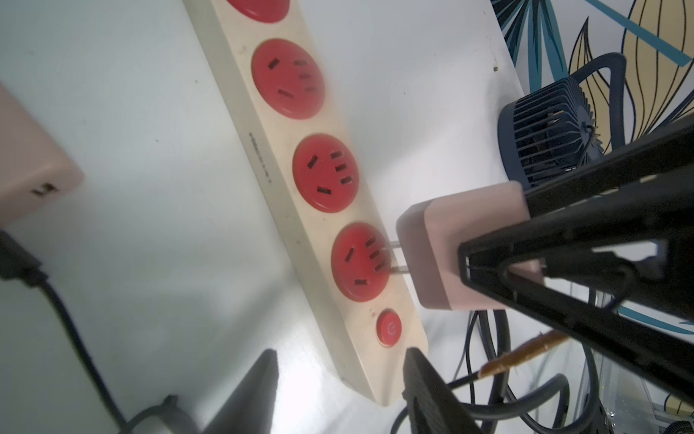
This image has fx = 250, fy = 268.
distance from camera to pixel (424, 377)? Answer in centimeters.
7.8 centimeters.
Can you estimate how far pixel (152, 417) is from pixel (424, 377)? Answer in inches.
4.1 inches.
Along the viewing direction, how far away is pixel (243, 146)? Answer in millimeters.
131 millimeters.
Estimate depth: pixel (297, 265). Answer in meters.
0.134 meters.
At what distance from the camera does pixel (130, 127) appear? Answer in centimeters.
10.6 centimeters.
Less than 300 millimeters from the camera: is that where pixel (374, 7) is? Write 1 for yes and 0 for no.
1
